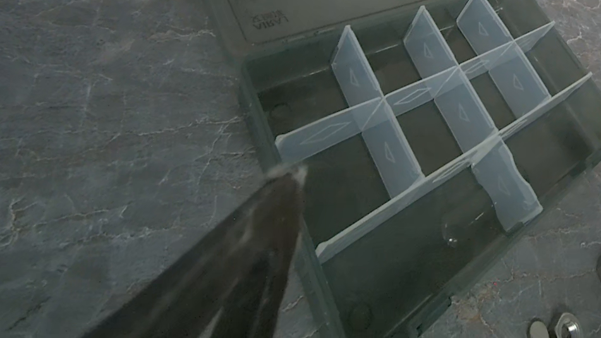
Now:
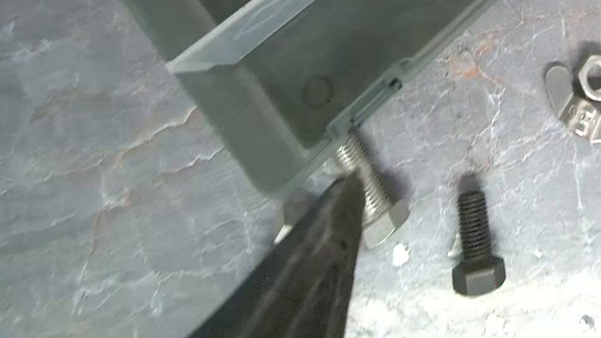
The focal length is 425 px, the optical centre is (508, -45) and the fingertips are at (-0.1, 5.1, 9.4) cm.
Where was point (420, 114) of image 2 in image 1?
out of view
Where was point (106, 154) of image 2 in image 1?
out of view
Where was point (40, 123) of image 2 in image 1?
[108, 314]
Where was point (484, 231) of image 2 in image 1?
out of view
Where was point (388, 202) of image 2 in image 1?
out of view
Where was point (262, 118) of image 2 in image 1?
[334, 320]
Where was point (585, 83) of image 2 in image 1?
[560, 336]
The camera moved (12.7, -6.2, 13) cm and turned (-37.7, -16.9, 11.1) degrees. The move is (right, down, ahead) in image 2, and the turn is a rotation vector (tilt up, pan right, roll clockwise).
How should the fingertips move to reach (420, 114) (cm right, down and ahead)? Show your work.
In image 1: out of view, so can't triangulate
Depth by eye ~ 23.7 cm
Right of the camera ~ -5.0 cm
Down from the camera ~ 8.3 cm
Offset = (right, down, depth) - fingertips = (-5.0, 8.3, 23.7) - (-0.1, 5.1, 9.4) = (-4.9, 3.2, 14.3) cm
Between the fingers? no
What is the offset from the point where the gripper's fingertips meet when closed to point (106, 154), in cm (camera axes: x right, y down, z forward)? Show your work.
In image 1: out of view, so can't triangulate
Depth by eye ~ 21.0 cm
Right of the camera ~ -20.0 cm
Down from the camera ~ 9.2 cm
Offset = (right, down, depth) - fingertips = (-20.0, 9.2, 21.0) - (-0.1, 5.1, 9.4) = (-19.9, 4.1, 11.6) cm
Between the fingers? no
